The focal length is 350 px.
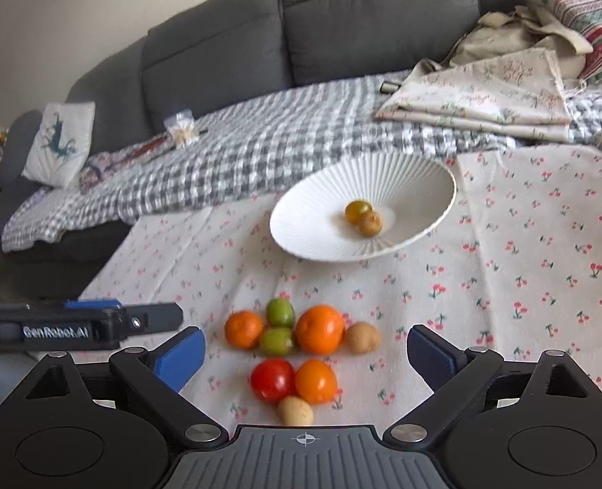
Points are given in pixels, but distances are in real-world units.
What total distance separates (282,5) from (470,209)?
36.86 inches

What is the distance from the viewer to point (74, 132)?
1.184m

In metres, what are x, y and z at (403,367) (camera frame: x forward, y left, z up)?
(0.248, -0.078, -0.093)

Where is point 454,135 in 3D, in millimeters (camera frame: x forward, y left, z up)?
(454, -219, 156)

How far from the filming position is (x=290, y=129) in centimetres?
59.9

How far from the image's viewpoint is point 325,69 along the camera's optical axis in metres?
0.904

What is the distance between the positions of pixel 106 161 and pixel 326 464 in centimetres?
124.8

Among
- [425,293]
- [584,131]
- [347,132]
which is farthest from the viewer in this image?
[347,132]

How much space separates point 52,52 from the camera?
1.324 metres

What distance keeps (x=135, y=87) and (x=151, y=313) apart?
1.265m

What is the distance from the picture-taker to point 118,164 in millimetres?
998

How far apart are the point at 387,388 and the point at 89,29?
186.3 cm

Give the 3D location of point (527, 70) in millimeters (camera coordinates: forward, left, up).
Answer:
(455, -384, 298)

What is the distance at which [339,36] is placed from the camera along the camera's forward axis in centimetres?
84.6

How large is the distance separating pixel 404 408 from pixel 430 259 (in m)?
0.162

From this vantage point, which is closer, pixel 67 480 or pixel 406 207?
pixel 67 480

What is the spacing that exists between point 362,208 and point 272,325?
0.171 m

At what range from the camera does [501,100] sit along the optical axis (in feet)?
1.540

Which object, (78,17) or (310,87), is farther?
(78,17)

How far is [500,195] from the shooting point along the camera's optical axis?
0.367 m

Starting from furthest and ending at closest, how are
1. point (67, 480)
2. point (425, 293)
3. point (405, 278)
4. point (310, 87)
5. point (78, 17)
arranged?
point (78, 17) → point (310, 87) → point (405, 278) → point (425, 293) → point (67, 480)

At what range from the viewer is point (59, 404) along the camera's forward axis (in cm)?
5.7

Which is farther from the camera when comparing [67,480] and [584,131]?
[584,131]
